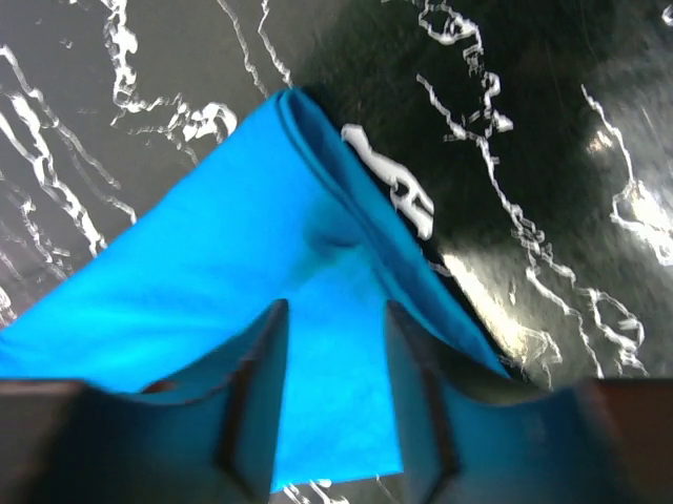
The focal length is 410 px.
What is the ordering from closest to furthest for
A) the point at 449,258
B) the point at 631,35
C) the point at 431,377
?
the point at 431,377
the point at 631,35
the point at 449,258

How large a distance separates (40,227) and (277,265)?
0.654 ft

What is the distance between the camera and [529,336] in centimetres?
16.2

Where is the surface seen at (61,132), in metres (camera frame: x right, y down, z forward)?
(-0.154, -0.068, 0.224)

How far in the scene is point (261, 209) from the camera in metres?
0.179

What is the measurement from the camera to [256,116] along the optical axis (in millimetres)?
158

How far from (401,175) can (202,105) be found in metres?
0.092

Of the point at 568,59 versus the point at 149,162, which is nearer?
the point at 568,59

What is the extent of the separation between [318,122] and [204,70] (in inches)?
2.21

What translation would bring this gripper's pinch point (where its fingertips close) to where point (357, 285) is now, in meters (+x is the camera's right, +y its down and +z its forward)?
(0.009, -0.007, 0.024)

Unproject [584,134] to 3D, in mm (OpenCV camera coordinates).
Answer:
(73, -37, 122)

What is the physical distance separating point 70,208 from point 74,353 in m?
0.151

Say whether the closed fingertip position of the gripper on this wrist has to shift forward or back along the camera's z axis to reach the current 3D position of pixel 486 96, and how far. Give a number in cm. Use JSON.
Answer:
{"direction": "back", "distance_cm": 2.1}

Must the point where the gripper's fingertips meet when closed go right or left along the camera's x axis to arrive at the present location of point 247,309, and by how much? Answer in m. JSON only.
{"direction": "left", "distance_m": 0.047}

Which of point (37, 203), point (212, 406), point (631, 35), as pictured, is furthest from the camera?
point (37, 203)

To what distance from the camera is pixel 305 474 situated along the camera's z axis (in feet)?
0.882

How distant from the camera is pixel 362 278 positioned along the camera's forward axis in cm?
17.0

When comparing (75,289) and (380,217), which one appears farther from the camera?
(75,289)

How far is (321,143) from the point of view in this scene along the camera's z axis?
0.154m

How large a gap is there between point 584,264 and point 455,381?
0.297 ft

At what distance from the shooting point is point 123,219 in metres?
0.237

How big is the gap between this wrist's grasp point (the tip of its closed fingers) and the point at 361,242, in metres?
0.030

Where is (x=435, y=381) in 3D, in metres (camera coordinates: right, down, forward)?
(0.018, 0.024, 0.078)

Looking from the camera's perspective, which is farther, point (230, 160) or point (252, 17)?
point (230, 160)

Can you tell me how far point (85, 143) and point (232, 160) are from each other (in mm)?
105

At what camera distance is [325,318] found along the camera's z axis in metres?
0.194

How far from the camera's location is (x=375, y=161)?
0.155 metres
